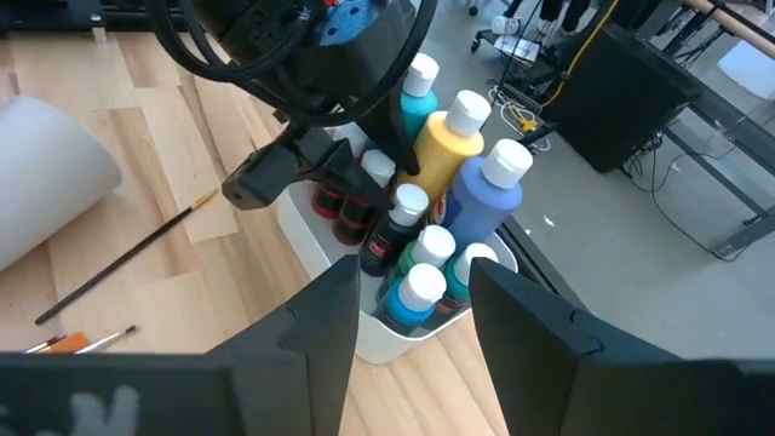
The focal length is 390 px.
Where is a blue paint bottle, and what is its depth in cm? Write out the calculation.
Location: (480, 200)
Opposite edges: (449, 229), (524, 149)
Apparent size = √((524 − 449)² + (229 − 149)²) = 110 px
True size ≈ 7.8 cm
Distance = focal length × true size ÷ apparent size = 390 × 7.8 ÷ 110 = 27.7 cm
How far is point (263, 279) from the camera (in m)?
0.332
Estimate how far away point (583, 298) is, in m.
1.616
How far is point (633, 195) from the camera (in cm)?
220.7
